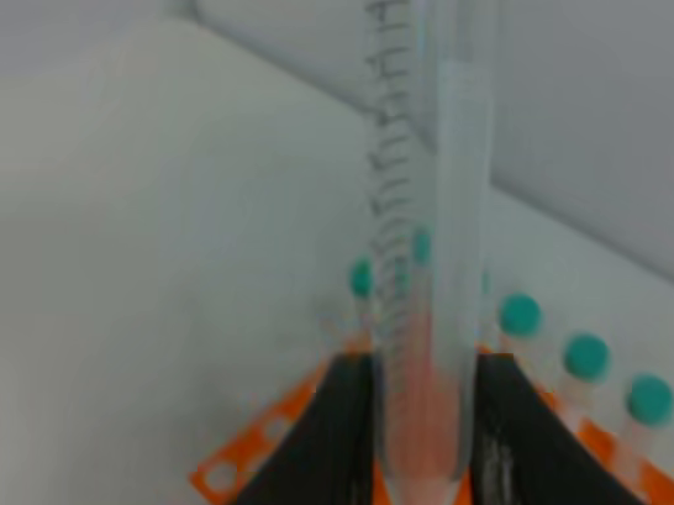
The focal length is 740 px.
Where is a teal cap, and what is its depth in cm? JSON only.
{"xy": [651, 399], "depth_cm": 33.1}
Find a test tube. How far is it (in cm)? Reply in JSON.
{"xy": [585, 362], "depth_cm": 34.8}
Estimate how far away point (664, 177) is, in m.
0.515
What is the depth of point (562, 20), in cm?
50.4
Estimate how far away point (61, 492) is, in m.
0.087
